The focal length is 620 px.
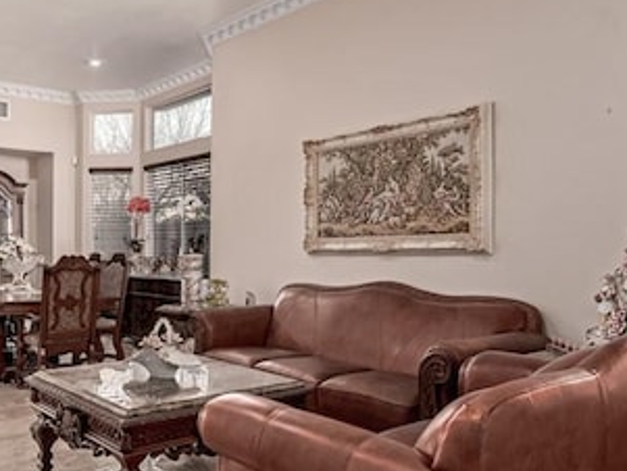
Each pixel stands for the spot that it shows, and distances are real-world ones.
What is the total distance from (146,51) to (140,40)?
32cm

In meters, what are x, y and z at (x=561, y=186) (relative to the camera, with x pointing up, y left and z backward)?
(0.26, -1.27, -3.62)

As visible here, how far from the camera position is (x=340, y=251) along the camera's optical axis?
181 inches

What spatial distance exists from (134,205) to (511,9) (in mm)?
4441

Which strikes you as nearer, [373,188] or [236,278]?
[373,188]

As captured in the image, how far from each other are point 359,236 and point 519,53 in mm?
1483

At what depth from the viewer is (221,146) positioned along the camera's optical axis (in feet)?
18.5

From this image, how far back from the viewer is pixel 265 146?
522cm

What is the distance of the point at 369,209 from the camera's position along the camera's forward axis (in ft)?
14.5

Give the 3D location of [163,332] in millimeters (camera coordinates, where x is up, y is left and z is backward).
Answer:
(-495, 774, -3086)

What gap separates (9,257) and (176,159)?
229cm

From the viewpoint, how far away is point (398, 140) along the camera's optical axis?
4.28 meters

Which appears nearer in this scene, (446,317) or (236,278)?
(446,317)

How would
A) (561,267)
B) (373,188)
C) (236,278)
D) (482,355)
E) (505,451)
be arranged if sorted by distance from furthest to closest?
(236,278), (373,188), (561,267), (482,355), (505,451)

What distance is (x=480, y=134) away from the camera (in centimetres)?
390

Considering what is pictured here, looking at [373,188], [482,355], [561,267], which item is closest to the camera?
[482,355]

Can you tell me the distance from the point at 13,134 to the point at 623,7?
6.30 meters

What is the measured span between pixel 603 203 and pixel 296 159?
7.25ft

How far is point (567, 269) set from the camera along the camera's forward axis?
11.8 ft

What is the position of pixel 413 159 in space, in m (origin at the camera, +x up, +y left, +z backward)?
(0.49, -0.60, -4.21)

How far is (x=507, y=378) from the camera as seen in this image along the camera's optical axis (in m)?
2.60

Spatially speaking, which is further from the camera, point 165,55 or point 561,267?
point 165,55

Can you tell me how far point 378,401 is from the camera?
3.16m
